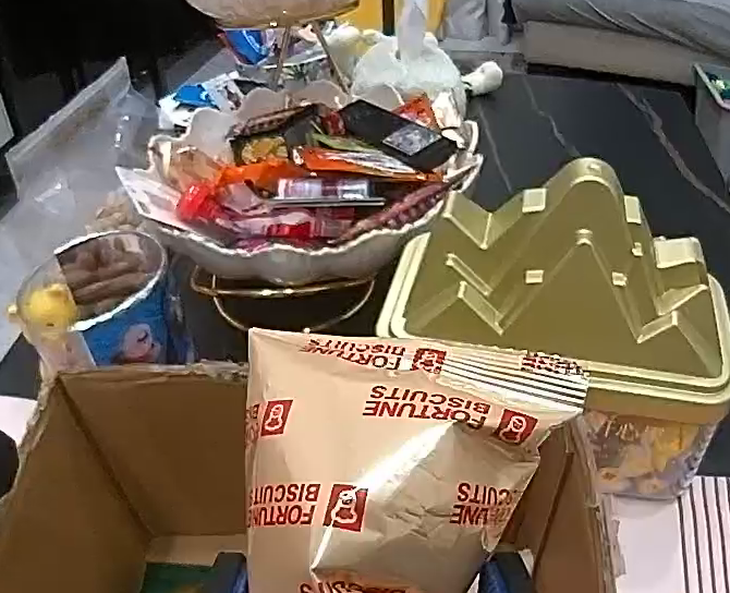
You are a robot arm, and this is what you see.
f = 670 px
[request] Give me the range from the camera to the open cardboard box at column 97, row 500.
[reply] It's roughly 0.319 metres from the lens.
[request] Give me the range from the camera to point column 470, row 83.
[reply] It's roughly 0.879 metres from the lens.
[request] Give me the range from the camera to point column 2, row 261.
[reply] It's roughly 1.456 metres from the lens.
